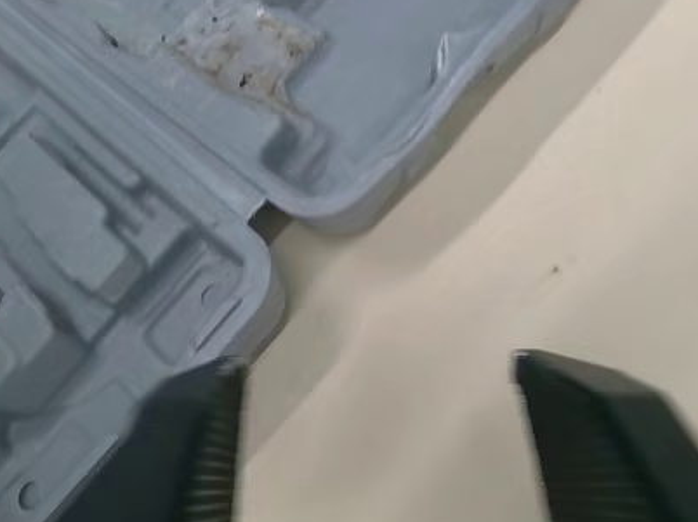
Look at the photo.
Let me know the depth of point column 355, row 136. In m, please. Number only.
0.182
does point column 169, row 97 sit further than 0.1 m away from the lens
(Y/N)
Y
I'd like to know how much farther point column 176, row 49 is than point column 612, row 236 from where the camera is. In m, please. Number only.
0.049
